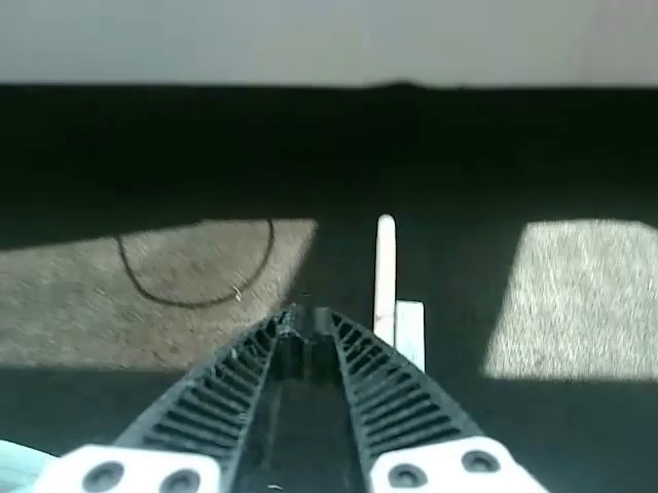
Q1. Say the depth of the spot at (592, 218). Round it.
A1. 34 centimetres

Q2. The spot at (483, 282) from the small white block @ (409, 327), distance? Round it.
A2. 6 centimetres

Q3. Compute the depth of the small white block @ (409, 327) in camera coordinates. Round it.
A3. 29 centimetres

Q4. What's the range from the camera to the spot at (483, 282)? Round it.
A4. 31 centimetres

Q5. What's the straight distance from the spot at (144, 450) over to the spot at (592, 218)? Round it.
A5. 34 centimetres

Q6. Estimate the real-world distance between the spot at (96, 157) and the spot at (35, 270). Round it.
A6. 10 centimetres

